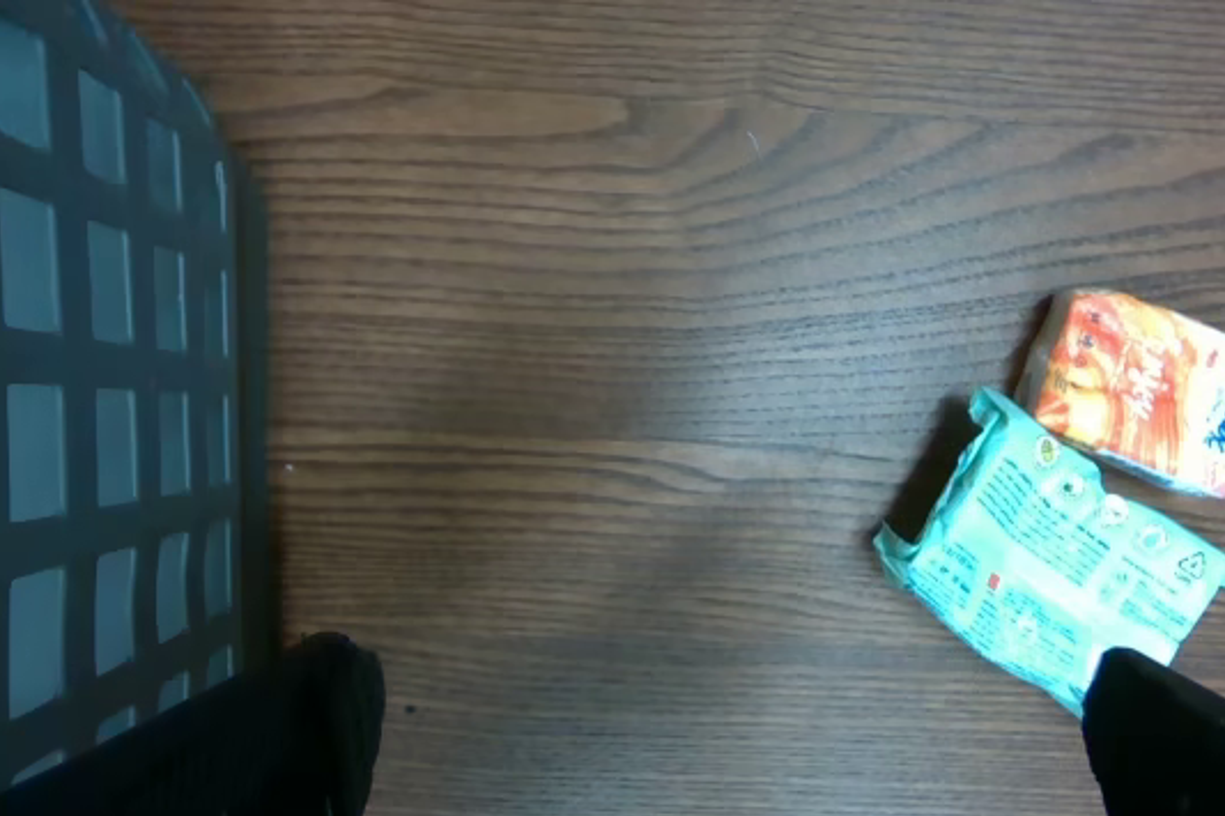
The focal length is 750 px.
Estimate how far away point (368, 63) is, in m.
0.26
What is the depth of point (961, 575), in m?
0.24
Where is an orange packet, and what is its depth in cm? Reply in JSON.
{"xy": [1145, 382], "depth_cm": 24.9}
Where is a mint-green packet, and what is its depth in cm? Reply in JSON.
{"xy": [1053, 571], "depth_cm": 25.0}
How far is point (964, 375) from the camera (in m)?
0.27
